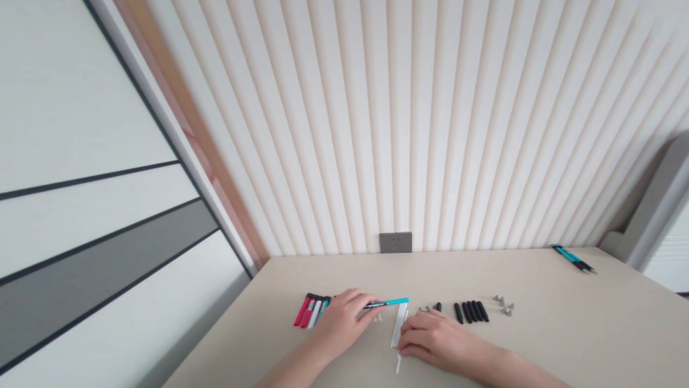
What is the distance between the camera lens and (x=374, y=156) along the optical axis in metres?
0.474

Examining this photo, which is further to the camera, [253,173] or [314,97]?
[253,173]

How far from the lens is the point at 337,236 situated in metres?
0.604

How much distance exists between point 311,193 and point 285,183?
62mm

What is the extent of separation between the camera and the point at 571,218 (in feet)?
1.570

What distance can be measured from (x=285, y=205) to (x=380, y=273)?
318 millimetres

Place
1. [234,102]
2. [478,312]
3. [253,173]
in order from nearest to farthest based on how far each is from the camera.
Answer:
[478,312] < [234,102] < [253,173]

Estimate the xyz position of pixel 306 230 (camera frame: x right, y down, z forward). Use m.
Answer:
(-0.094, 0.126, 0.604)

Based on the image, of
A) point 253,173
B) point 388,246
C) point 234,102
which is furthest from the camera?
point 388,246

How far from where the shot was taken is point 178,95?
18.45 inches

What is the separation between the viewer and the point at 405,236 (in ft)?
1.856

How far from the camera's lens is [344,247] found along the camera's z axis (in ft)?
2.049

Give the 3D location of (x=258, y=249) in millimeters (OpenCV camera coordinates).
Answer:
(-231, 205, 666)

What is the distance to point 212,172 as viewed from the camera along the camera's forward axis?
549 millimetres

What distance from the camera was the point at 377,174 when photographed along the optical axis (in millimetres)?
495

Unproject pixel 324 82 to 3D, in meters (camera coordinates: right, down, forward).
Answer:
(-0.030, -0.254, 0.418)

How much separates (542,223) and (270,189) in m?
0.701

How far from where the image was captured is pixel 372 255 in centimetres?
61.2

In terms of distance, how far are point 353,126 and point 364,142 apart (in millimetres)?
45

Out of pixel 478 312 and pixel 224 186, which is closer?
pixel 478 312

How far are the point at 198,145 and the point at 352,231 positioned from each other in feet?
1.316

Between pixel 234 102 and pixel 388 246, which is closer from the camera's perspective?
pixel 234 102

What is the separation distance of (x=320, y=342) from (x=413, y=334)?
5.30 inches
